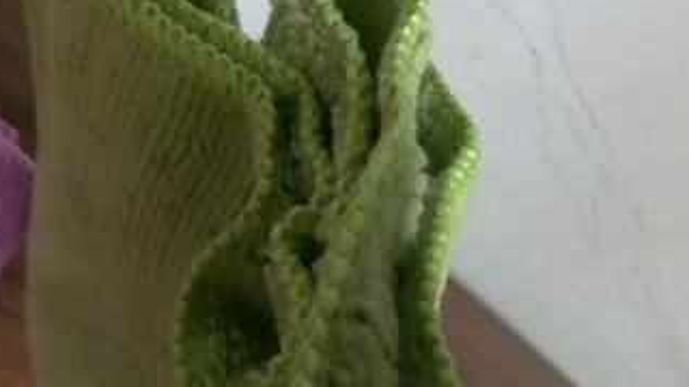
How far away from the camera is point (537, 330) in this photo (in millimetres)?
788

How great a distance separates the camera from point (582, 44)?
37.4 cm

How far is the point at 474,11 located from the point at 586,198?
0.214 meters

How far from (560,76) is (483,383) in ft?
1.150

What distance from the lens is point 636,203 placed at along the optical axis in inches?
20.16

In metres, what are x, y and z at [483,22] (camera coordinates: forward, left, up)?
(0.370, -0.073, 0.091)

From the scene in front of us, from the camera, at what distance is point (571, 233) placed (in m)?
0.572

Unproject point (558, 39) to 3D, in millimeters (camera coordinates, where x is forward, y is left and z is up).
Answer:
(375, -115, 83)

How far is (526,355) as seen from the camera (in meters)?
0.749

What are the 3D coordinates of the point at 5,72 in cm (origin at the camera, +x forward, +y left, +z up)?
(27.7, 13.7, 4.9)

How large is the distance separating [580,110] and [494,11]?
0.329ft

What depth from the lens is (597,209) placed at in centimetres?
52.9

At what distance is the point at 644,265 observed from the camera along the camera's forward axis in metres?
0.606

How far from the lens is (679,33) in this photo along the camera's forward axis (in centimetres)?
36.0

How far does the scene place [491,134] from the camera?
46.0 centimetres
